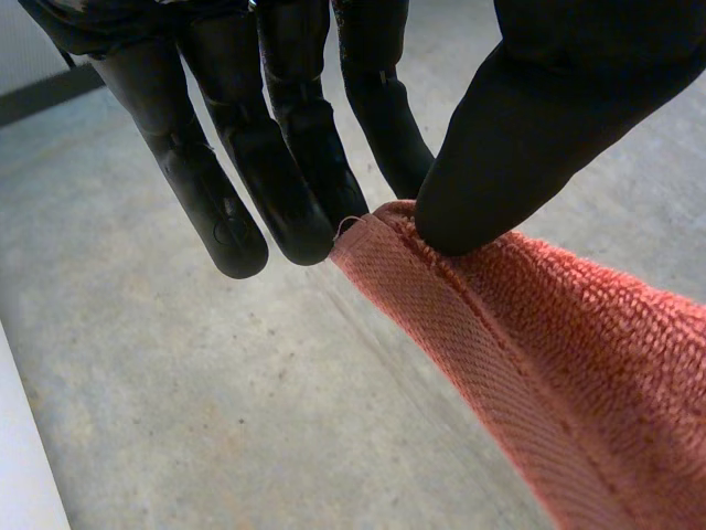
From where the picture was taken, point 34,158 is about 1066 millimetres away.
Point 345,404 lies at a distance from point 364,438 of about 66 millimetres.
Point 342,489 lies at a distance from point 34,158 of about 1065 millimetres.
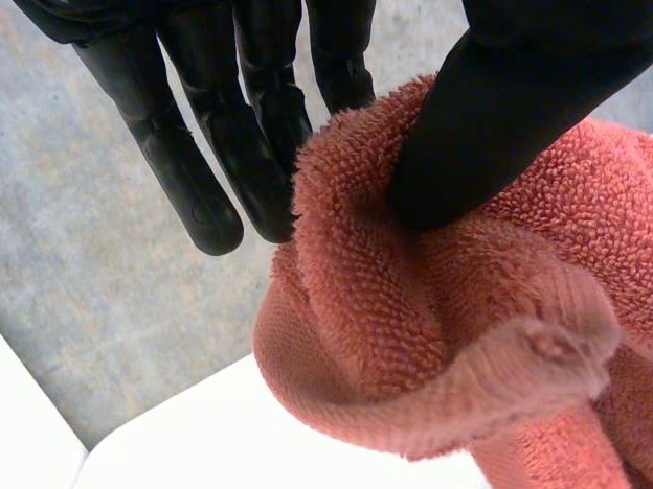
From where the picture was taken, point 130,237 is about 630 millimetres away.
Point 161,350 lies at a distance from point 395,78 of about 604 millimetres.
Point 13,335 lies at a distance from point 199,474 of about 378 millimetres.
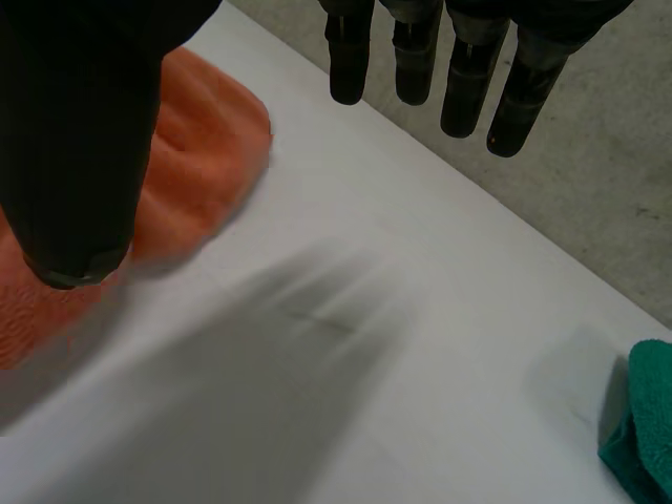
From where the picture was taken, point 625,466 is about 265 millimetres away.
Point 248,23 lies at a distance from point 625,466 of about 818 millimetres.
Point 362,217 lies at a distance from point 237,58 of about 332 millimetres.
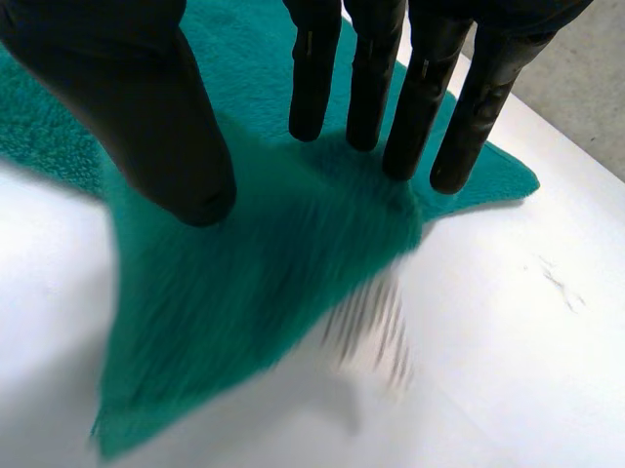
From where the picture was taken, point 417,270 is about 222 millimetres away.
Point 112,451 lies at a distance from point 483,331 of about 187 millimetres.
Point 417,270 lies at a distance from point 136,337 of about 152 millimetres.
